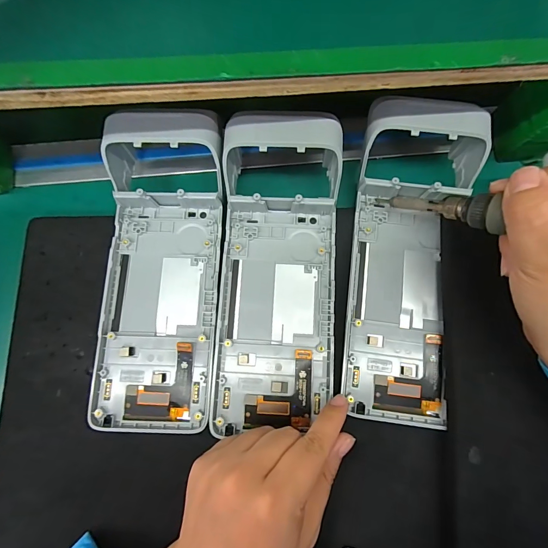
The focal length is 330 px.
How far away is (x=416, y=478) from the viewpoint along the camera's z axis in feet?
0.700

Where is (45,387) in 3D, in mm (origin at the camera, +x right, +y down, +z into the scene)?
(-156, 78, 226)

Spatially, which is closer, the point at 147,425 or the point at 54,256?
the point at 147,425

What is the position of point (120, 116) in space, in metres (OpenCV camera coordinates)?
(-0.107, -0.110, 0.231)

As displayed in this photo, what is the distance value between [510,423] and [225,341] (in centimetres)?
18.8

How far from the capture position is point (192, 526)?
16.8 centimetres

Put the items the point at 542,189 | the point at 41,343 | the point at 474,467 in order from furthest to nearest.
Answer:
the point at 41,343
the point at 474,467
the point at 542,189

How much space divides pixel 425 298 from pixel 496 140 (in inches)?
6.03

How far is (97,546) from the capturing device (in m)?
0.201

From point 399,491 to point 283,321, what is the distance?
0.131m

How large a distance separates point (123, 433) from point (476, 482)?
22.2 centimetres

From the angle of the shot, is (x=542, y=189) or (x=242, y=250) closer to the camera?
(x=542, y=189)

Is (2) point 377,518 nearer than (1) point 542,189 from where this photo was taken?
No

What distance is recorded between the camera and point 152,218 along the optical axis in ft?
0.832

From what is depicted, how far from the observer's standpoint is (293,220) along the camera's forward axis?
0.817 feet

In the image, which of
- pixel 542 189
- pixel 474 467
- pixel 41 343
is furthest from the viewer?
pixel 41 343

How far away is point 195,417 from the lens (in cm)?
21.8

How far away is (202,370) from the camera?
0.738 ft

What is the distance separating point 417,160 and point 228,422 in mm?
248

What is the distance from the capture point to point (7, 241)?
0.278 m

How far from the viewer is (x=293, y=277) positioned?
0.779 feet

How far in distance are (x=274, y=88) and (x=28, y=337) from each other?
0.233 m

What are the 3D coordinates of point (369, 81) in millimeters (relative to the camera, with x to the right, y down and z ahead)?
(52, -105, 180)
